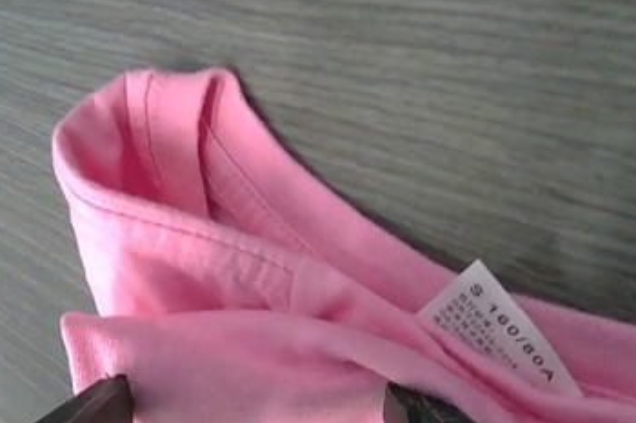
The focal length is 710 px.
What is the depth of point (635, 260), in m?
0.12
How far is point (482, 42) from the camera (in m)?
0.13
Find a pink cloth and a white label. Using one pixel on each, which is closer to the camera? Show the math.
Pink cloth: pixel (258, 305), depth ≈ 16.7 cm
White label: pixel (473, 309), depth ≈ 14.3 cm
Compare the depths: 14.3 < 16.7
Closer to the camera: white label
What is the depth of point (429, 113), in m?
0.14
